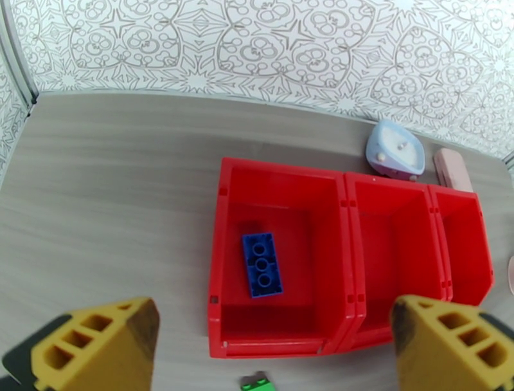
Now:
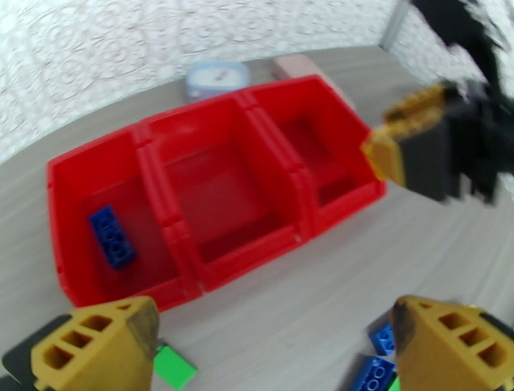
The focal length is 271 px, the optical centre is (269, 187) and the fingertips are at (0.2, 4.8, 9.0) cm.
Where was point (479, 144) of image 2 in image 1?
out of view
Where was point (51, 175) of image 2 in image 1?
[228, 178]
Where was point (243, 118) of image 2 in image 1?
[425, 216]
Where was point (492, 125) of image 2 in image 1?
out of view
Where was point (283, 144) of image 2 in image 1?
[445, 258]
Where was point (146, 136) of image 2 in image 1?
[352, 196]
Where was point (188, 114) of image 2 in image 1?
[386, 188]
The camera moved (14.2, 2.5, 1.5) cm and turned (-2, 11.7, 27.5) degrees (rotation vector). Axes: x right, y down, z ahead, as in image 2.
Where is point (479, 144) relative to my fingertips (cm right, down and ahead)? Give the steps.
In image 1: out of view, so can't triangulate
Depth by eye ~ 12.0 cm
Right of the camera ~ 12.6 cm
Down from the camera ~ -2.6 cm
From the fingertips = (right, down, depth) - fingertips = (12.6, -2.6, 12.0) - (0.2, 4.8, 9.0) = (12.4, -7.4, 3.0) cm
Would the fingertips close on that exact spot? no
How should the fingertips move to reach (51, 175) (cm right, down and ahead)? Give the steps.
In image 1: (228, 178)
Lens distortion: too large to triangulate
Depth by eye ~ 20.0 cm
Right of the camera ~ -22.3 cm
Down from the camera ~ -1.2 cm
From the fingertips = (right, down, depth) - fingertips = (-22.3, -1.2, 20.0) - (0.2, 4.8, 9.0) = (-22.5, -6.0, 11.0) cm
Would the fingertips close on that exact spot? no
